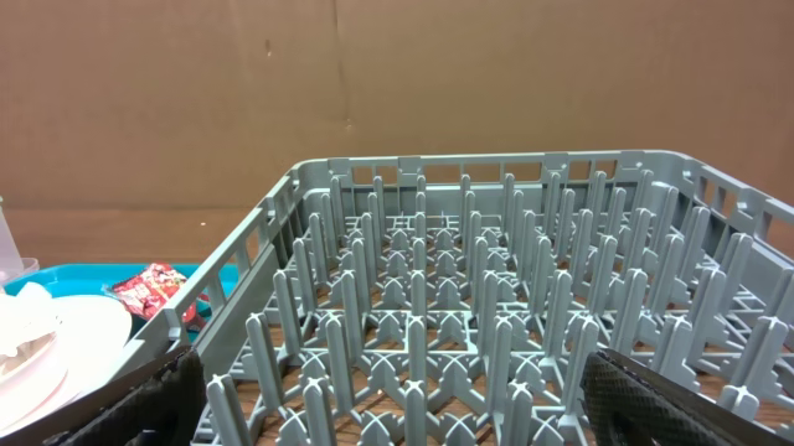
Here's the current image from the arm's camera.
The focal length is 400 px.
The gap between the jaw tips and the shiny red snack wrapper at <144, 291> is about 40 centimetres.
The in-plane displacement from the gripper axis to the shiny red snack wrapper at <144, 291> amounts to 26 centimetres to the left and 16 centimetres down.
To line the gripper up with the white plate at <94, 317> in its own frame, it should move 28 centimetres to the left and 17 centimetres down.
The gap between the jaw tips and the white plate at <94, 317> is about 40 centimetres.
